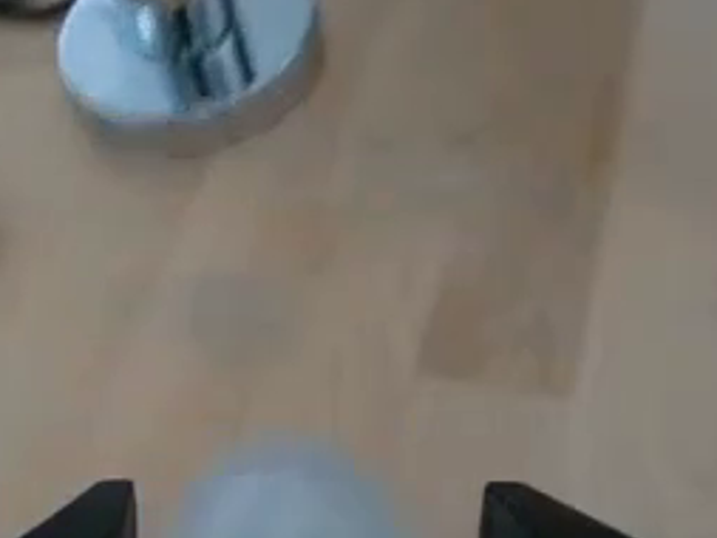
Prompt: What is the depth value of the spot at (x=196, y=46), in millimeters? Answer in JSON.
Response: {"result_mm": 318}

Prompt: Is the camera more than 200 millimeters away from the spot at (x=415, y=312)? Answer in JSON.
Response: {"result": true}

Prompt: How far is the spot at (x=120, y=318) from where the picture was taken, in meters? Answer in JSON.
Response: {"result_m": 0.287}

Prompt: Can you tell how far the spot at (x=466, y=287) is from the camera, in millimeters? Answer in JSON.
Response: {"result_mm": 288}

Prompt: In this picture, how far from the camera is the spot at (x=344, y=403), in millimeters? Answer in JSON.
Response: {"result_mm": 265}

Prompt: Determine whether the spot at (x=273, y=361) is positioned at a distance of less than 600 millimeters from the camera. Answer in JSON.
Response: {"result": true}

